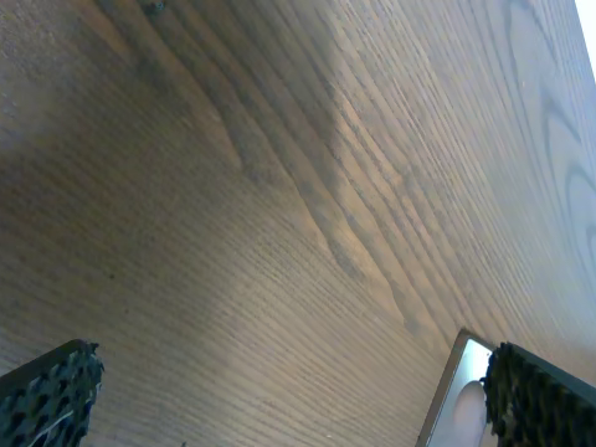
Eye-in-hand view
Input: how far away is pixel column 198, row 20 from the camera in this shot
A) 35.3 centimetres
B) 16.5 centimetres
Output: B)
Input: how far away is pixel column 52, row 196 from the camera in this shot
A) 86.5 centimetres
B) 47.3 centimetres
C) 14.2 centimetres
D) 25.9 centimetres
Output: C)
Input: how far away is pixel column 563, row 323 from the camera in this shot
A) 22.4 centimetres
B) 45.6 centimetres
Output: B)
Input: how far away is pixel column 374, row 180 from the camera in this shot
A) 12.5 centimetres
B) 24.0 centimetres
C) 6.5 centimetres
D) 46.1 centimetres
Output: B)
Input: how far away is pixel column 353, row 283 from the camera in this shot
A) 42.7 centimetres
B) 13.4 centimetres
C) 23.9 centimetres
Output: C)
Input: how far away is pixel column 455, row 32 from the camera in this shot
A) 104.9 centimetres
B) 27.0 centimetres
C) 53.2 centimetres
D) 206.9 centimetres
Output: B)
